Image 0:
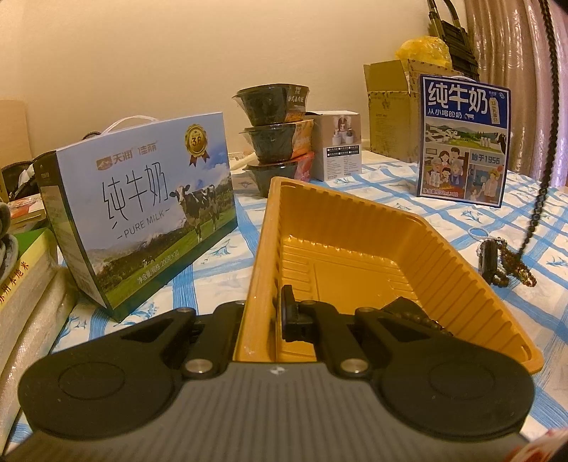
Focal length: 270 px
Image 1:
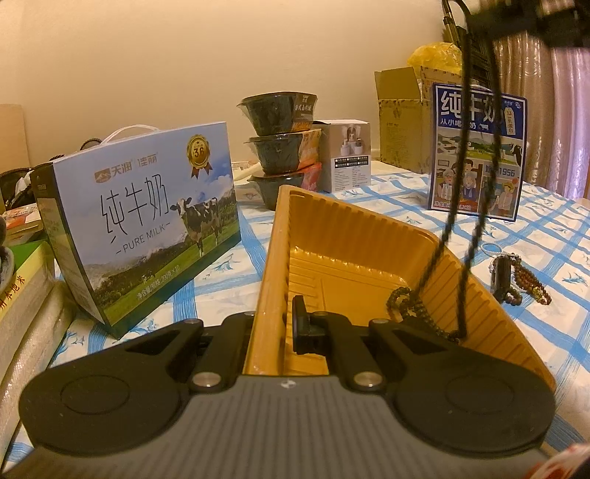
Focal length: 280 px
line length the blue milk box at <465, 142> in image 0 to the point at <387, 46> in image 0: 1.154 m.
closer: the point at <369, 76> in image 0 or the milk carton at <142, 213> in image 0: The milk carton at <142, 213> in image 0.
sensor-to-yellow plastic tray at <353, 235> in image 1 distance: 0.325 m.
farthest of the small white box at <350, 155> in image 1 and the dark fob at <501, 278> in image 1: The small white box.
